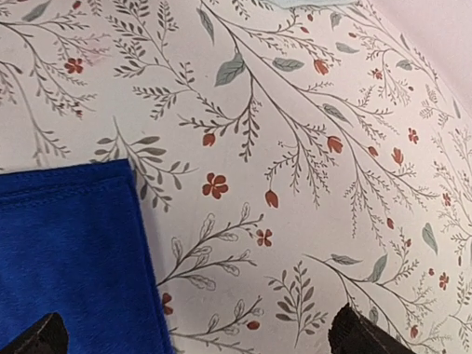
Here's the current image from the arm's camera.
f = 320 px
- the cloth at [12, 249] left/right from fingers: Left by 10 centimetres.
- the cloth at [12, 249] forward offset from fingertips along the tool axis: 6 centimetres.
